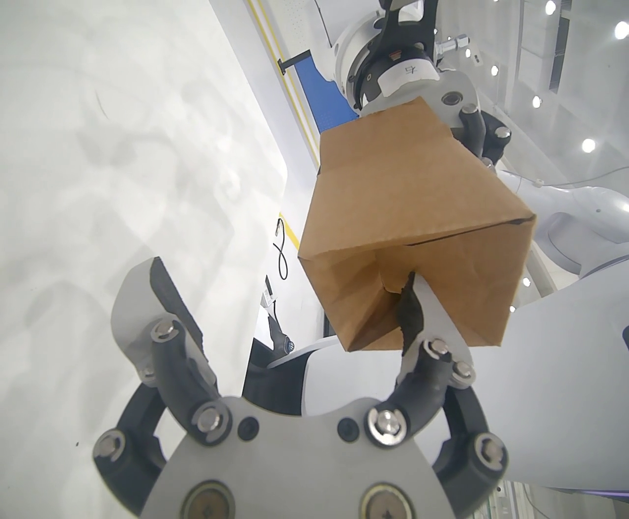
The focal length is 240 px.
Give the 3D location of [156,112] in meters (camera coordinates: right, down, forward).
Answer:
(-0.157, -0.165, 0.247)

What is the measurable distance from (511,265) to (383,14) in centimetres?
20.4

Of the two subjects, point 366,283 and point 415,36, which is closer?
point 366,283

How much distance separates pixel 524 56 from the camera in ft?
10.80

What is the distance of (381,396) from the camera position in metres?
0.35

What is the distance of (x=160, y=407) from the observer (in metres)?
0.08

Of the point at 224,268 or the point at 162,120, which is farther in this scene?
the point at 224,268

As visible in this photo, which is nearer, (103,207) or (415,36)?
(415,36)

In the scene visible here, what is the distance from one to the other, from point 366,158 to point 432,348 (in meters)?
0.09

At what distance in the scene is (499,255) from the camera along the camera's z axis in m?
0.08

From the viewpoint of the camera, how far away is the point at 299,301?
1.99 m

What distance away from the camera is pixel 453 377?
0.246ft

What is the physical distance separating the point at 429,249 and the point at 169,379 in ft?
0.36

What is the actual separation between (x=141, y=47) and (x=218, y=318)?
0.32m

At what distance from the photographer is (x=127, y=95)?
0.705 feet

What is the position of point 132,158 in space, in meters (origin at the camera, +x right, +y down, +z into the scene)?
(-0.159, -0.099, 0.215)

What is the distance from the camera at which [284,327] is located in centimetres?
166.3

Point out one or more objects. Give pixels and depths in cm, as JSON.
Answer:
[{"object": "carton", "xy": [413, 196], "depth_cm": 9.0}]
